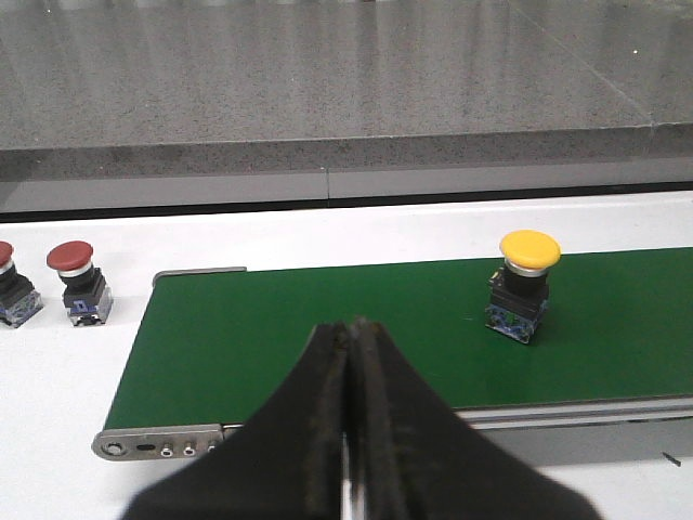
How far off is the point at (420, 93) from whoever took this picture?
27.5 in
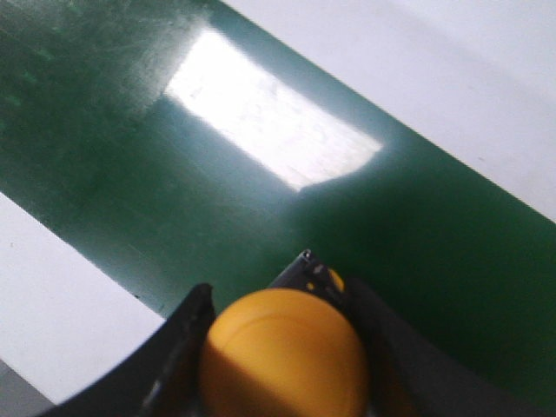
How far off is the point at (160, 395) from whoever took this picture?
2.7 in
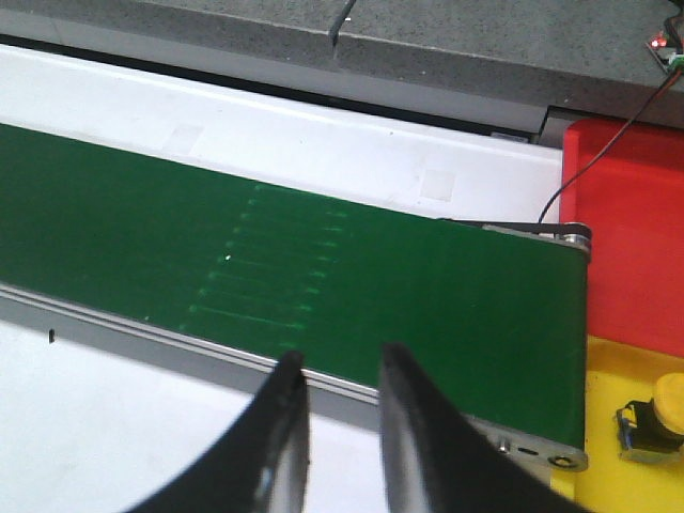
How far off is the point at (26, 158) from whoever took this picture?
17.9 in
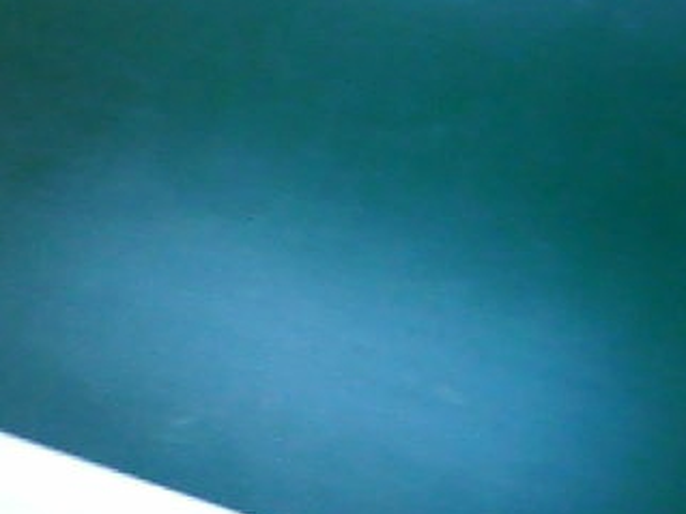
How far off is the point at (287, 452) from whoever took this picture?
8.9 in
